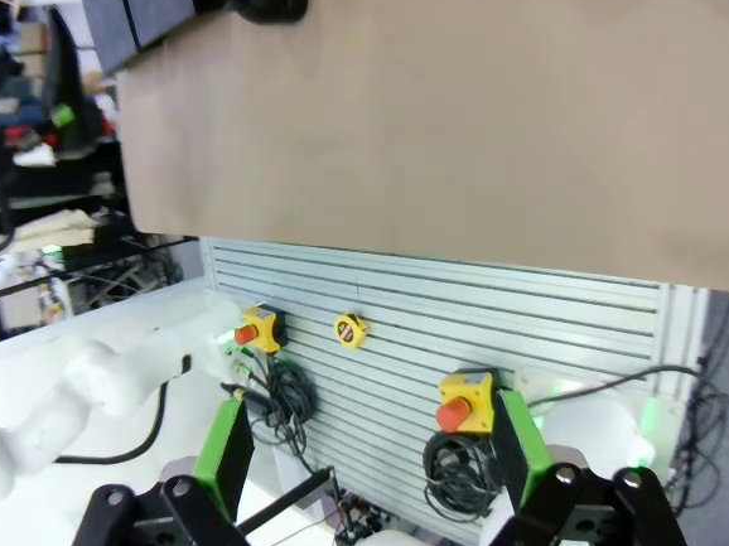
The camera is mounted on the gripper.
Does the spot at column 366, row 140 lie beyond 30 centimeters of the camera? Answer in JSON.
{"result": true}
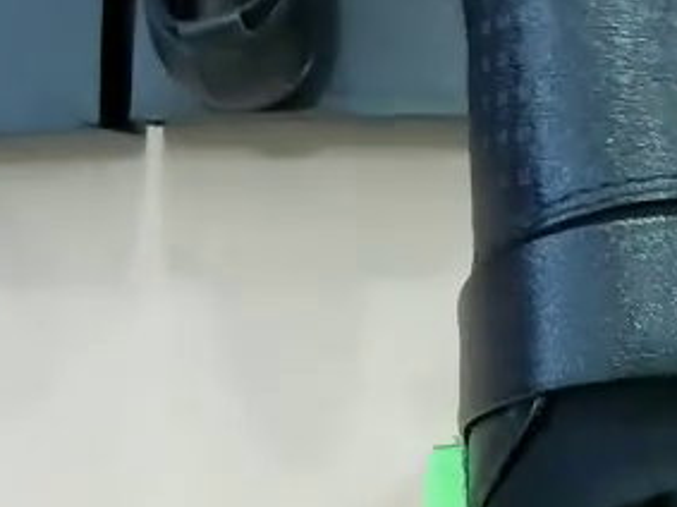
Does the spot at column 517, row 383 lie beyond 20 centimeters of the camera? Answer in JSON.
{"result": false}
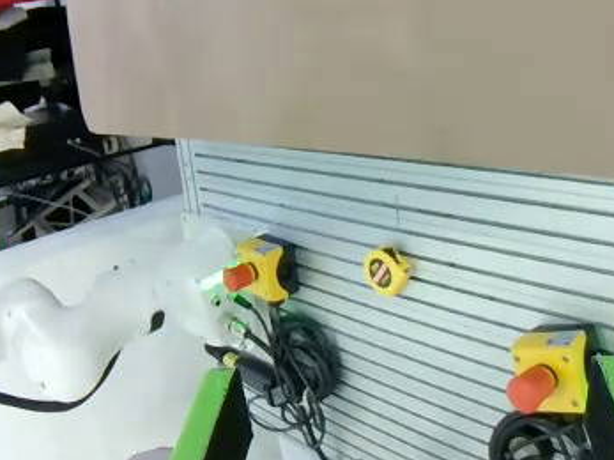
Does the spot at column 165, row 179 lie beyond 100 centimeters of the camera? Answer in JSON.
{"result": true}
